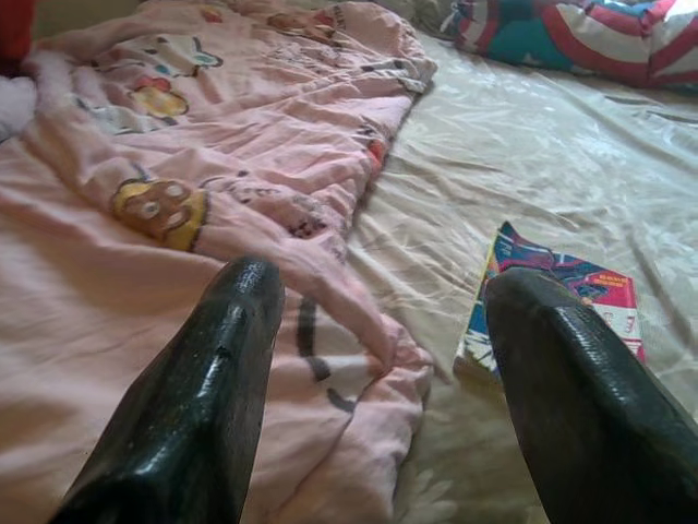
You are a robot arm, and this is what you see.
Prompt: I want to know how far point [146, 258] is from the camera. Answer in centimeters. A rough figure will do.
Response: 26

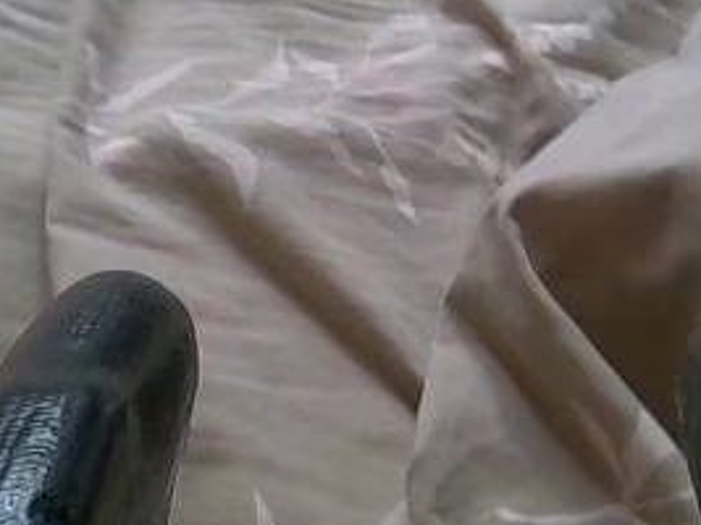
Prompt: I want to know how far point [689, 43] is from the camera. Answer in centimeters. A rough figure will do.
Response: 36

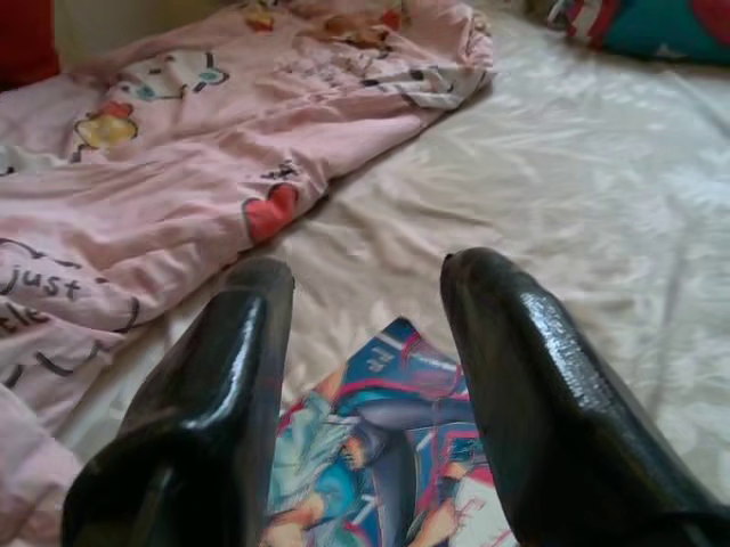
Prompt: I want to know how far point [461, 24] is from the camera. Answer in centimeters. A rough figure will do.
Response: 84

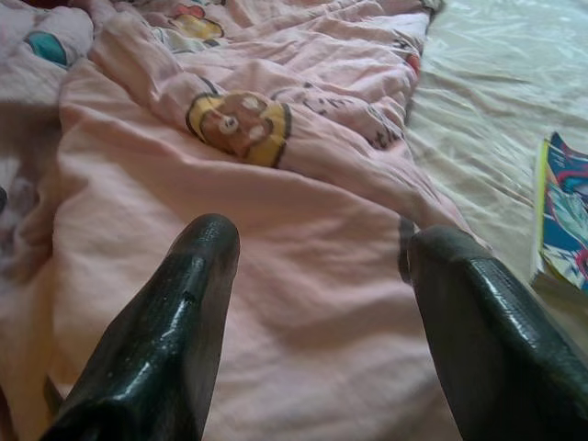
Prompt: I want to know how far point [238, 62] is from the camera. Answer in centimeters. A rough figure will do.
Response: 39

